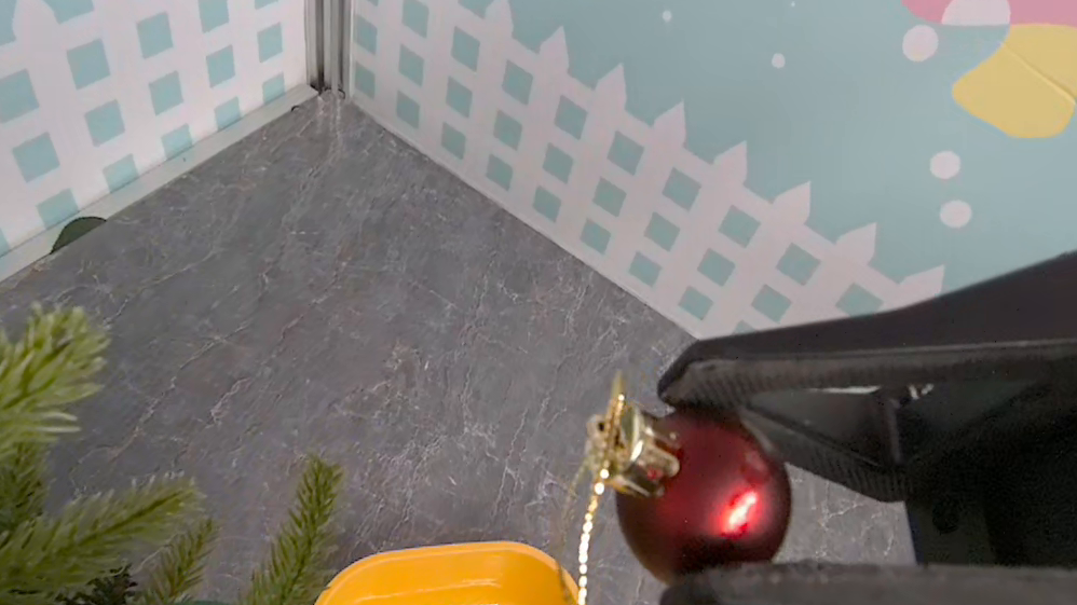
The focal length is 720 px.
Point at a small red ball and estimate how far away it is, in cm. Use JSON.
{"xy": [719, 510], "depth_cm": 9.9}
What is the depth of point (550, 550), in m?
0.527
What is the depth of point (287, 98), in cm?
76.3
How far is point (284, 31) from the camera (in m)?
0.723
